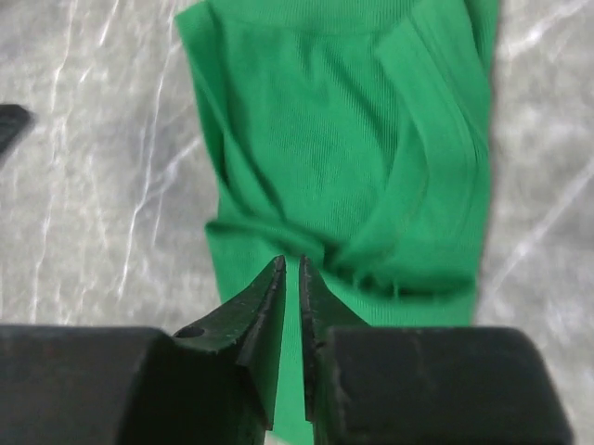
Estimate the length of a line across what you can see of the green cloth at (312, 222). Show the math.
Actual size: about 19.5 cm
Endpoints: (209, 222), (484, 222)
Size in pixels = 484 - 209 = 275 px
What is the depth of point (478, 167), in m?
0.20
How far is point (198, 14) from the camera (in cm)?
23.5
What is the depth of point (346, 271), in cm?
24.6
